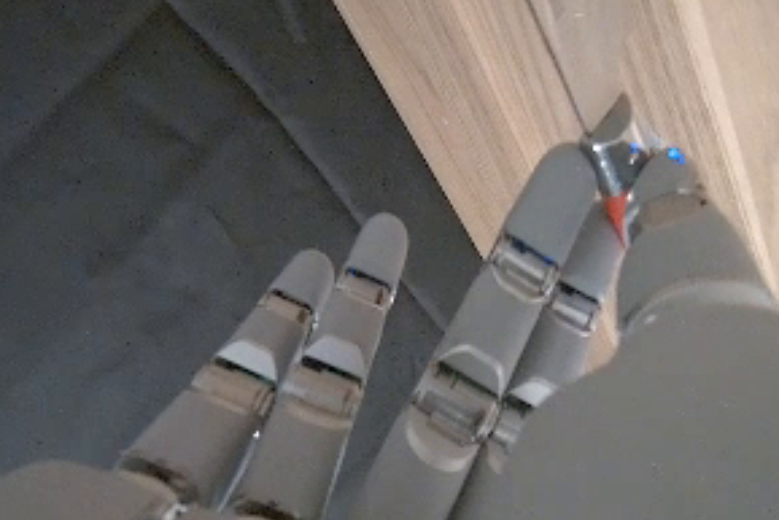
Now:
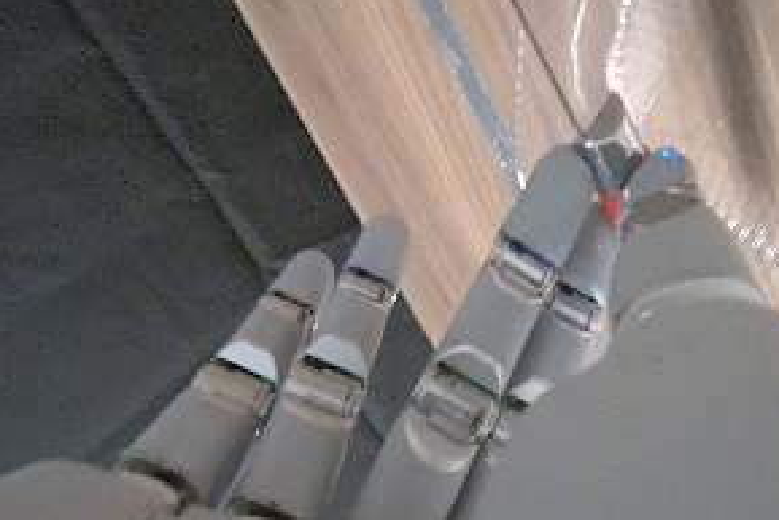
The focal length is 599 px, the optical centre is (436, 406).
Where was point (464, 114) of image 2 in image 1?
out of view
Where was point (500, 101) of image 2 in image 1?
out of view
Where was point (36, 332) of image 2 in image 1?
out of view
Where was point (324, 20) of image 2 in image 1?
out of view
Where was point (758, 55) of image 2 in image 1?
out of view
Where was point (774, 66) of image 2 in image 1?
out of view
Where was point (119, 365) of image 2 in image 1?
out of view
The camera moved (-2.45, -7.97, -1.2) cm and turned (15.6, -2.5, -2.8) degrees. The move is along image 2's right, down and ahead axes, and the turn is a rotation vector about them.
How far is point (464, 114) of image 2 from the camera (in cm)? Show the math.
In image 1: out of view, so can't triangulate
Depth by eye ≈ 32.0 cm
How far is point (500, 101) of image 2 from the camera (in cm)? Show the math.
In image 1: out of view, so can't triangulate
Depth by eye ≈ 29.3 cm
